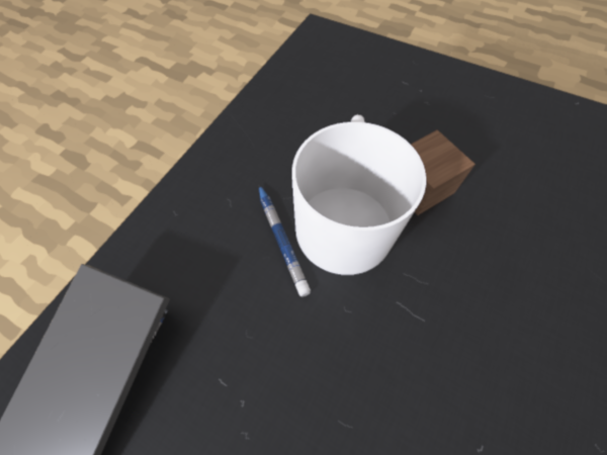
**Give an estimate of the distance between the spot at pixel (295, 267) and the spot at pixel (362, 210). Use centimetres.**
Roughly 8.3 cm.

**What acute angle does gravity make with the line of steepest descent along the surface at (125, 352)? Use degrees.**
Roughly 77 deg.

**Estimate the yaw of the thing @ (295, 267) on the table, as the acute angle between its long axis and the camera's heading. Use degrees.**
Roughly 24 deg.

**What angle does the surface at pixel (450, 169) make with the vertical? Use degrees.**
Roughly 90 deg.

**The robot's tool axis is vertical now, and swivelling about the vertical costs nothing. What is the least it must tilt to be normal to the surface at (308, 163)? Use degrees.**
Roughly 89 deg.

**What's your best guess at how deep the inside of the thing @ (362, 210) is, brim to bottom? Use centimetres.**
Roughly 8.3 cm.

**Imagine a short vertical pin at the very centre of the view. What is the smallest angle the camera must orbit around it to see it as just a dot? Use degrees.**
Roughly 27 deg.

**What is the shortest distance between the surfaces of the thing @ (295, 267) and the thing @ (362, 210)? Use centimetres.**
Roughly 0.8 cm.

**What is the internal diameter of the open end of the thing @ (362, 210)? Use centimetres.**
Roughly 8.5 cm.

